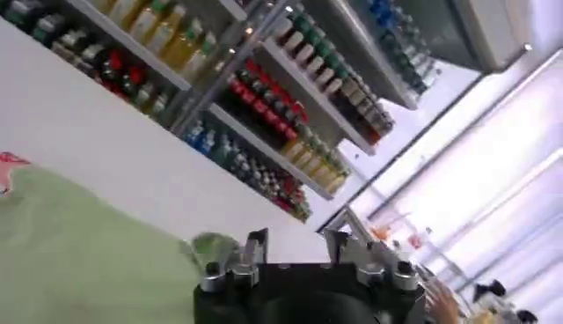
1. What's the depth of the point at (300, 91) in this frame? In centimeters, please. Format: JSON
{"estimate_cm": 165}
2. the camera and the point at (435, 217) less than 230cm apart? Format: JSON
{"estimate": false}
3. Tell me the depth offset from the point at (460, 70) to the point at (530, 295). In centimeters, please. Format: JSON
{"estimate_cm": 178}
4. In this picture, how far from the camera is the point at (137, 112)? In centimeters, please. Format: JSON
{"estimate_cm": 51}
